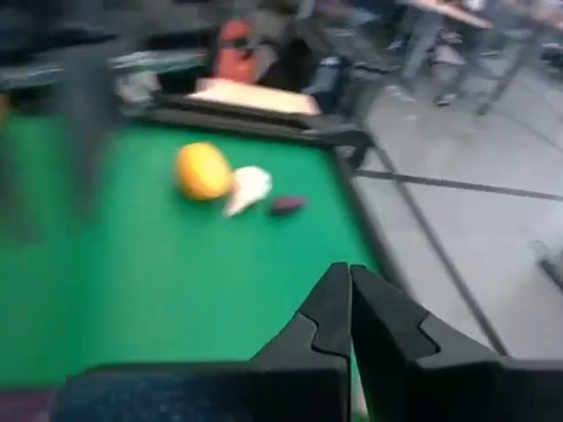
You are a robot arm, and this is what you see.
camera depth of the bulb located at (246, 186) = 47.0 centimetres
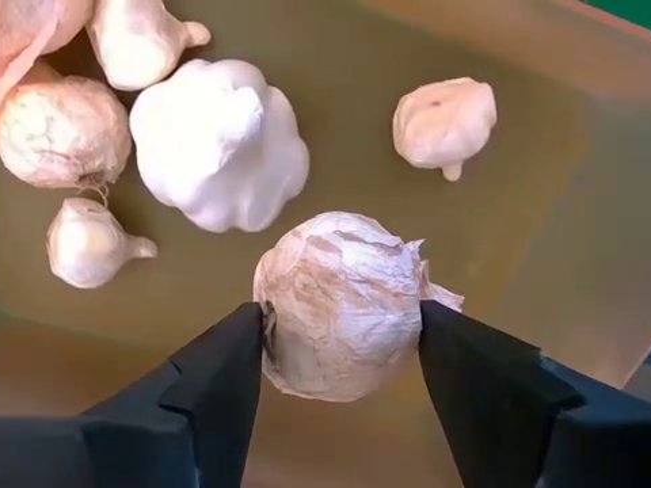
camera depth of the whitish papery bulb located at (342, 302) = 9.7 centimetres
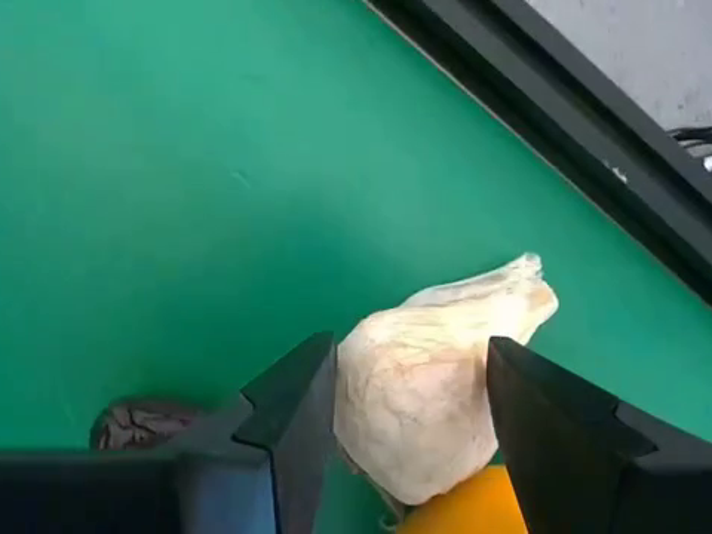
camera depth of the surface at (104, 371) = 13.5 centimetres
